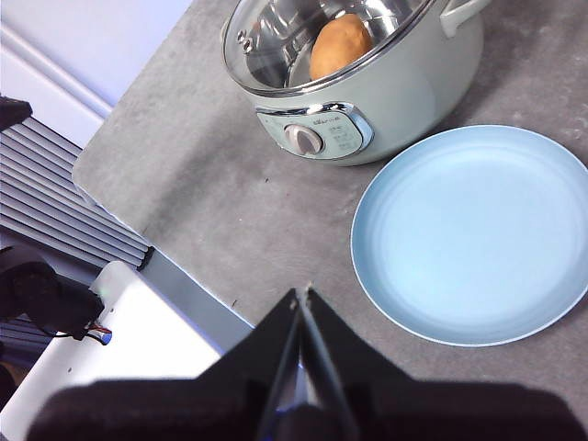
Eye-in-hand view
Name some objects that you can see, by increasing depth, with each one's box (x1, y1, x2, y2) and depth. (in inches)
light blue plate: [351, 126, 588, 346]; 14.3 in
brown egg: [310, 14, 372, 80]; 16.0 in
glass pot lid: [222, 0, 435, 96]; 18.6 in

